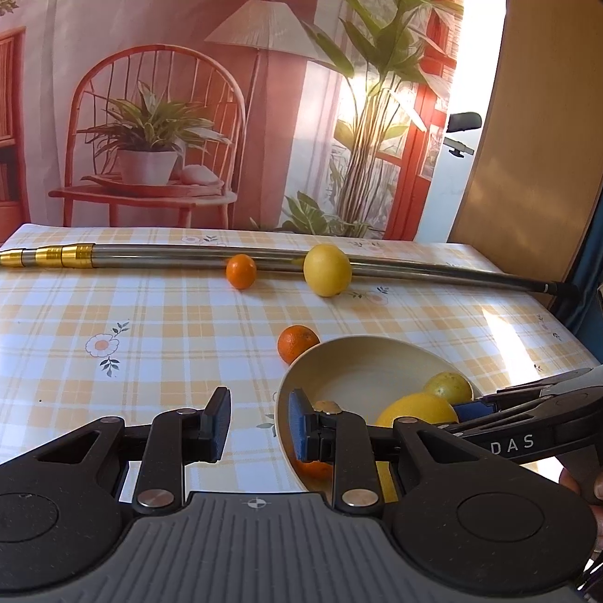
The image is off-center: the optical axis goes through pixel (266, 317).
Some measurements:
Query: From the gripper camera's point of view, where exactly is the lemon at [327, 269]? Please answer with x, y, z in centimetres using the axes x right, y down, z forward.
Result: (7.7, -4.9, 37.6)
